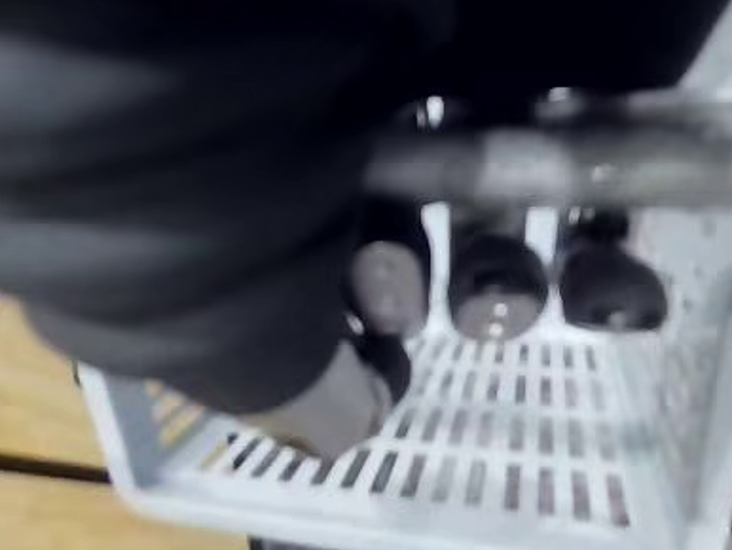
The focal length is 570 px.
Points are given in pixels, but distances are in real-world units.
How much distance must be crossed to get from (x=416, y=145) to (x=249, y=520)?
0.737ft

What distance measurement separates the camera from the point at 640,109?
70 millimetres

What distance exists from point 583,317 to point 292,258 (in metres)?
0.060

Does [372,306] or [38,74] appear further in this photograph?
[372,306]

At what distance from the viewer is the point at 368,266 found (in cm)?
9.3

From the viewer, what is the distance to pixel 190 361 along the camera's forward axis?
0.068m

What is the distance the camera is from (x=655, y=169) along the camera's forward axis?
0.225 ft

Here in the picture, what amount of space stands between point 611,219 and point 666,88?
36 mm

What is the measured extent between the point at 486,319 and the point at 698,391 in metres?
0.140

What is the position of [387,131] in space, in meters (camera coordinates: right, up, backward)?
(0.003, 0.018, -0.076)

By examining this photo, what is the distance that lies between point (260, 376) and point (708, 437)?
17.2 centimetres

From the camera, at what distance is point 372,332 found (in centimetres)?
10.6

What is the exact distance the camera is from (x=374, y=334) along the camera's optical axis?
0.106m

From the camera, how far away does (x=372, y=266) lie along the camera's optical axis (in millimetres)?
93

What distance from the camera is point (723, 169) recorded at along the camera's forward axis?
6.8 centimetres

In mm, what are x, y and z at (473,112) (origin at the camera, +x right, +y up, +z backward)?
(14, 21, -77)

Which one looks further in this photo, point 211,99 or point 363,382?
point 363,382

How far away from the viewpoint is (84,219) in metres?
0.056

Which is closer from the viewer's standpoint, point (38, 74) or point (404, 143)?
point (38, 74)

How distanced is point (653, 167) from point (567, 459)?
0.240 meters

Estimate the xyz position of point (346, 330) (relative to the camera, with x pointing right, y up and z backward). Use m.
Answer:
(-0.003, -0.009, -0.090)
